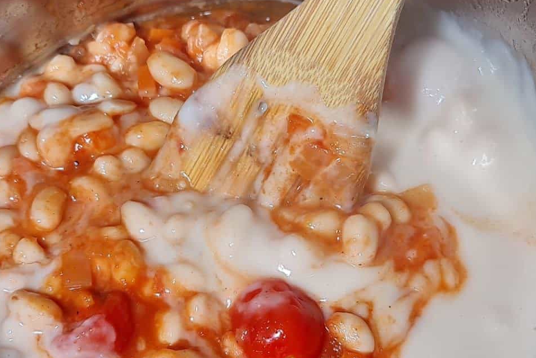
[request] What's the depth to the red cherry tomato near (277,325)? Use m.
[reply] It's about 0.320 m away.
